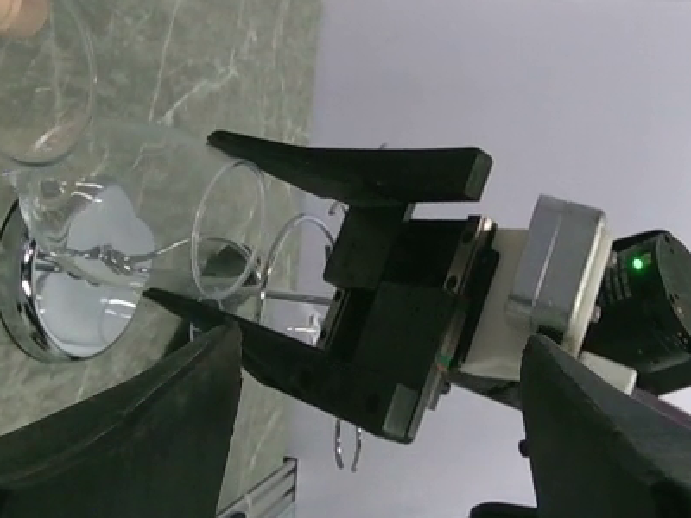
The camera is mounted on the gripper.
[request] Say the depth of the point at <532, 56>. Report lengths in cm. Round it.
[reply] Roughly 94 cm.
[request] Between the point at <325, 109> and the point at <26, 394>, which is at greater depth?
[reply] The point at <325, 109>.
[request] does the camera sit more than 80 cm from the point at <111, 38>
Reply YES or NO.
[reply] NO.
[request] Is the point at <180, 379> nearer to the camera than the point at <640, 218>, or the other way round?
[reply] The point at <180, 379>.
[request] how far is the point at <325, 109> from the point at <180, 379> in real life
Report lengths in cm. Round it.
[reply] Roughly 95 cm.
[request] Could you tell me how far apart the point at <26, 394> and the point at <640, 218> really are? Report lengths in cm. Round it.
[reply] Roughly 77 cm.
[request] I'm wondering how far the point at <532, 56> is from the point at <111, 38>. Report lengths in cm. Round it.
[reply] Roughly 61 cm.
